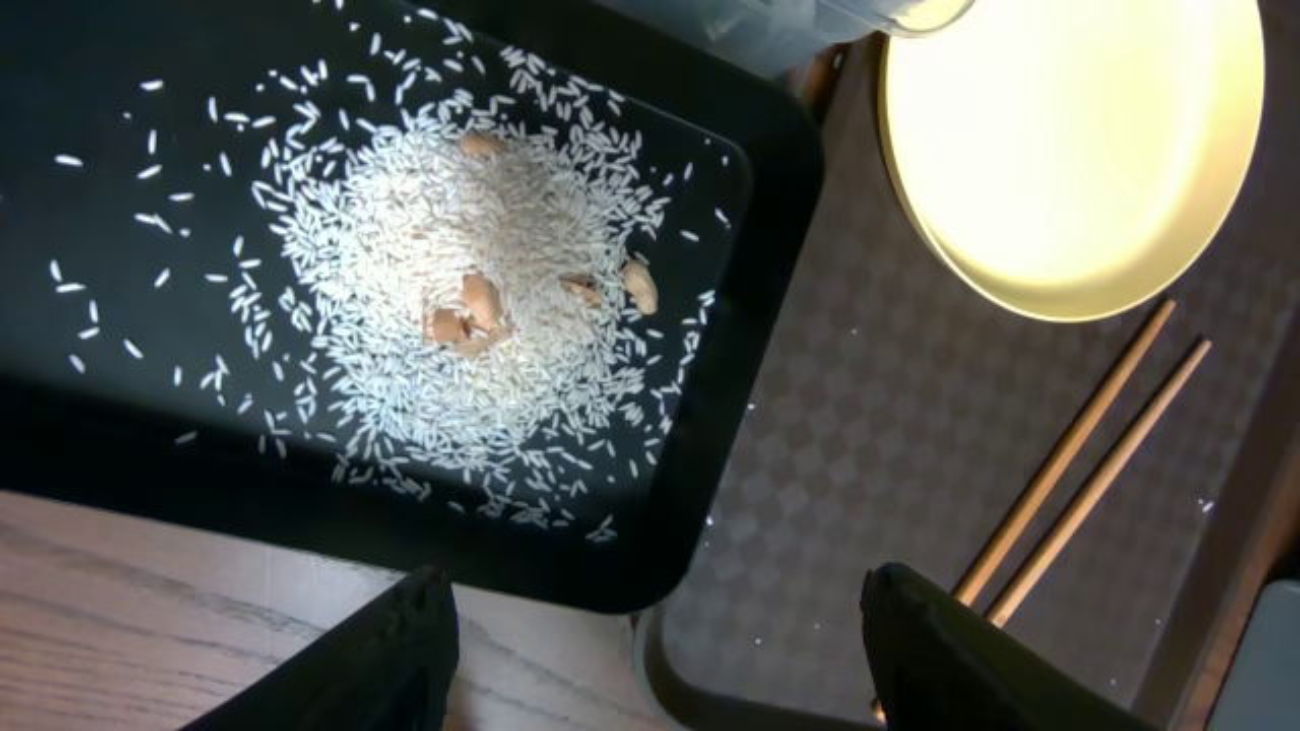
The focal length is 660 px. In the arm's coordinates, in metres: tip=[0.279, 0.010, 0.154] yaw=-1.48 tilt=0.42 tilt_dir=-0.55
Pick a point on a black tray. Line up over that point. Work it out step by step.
Black tray: pixel (92, 455)
Where the gripper would land: (542, 404)
Gap right in the picture ~ -0.144 m
Gap up in the picture ~ -0.010 m
Picture right, in the arm's axes = (cos(yaw), sin(yaw)) = (cos(-1.48), sin(-1.48)) = (0.091, -0.996)
Picture up, in the arm's axes = (-sin(yaw), cos(yaw)) = (0.996, 0.091)
Move = gap right * picture right + gap up * picture up = -0.144 * (0.091, -0.996) + (-0.010) * (0.996, 0.091) = (-0.023, 0.143) m
Target = tip + move = (0.279, 0.010) + (-0.023, 0.143) = (0.256, 0.153) m
Distance to move = sqrt((-0.023)**2 + 0.143**2) = 0.145 m
Lined up before moving (within 0.02 m)? 0.145 >= 0.02, so no
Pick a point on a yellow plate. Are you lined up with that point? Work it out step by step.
Yellow plate: pixel (1071, 108)
Where the gripper would land: (542, 404)
Gap right in the picture ~ 0.228 m
Gap up in the picture ~ 0.124 m
Picture right, in the arm's axes = (cos(yaw), sin(yaw)) = (cos(-1.48), sin(-1.48)) = (0.091, -0.996)
Picture up, in the arm's axes = (-sin(yaw), cos(yaw)) = (0.996, 0.091)
Move = gap right * picture right + gap up * picture up = 0.228 * (0.091, -0.996) + 0.124 * (0.996, 0.091) = (0.144, -0.216) m
Target = tip + move = (0.279, 0.010) + (0.144, -0.216) = (0.423, -0.206) m
Distance to move = sqrt(0.144**2 + (-0.216)**2) = 0.260 m
Lined up (within 0.02 m)? 0.260 >= 0.02, so no
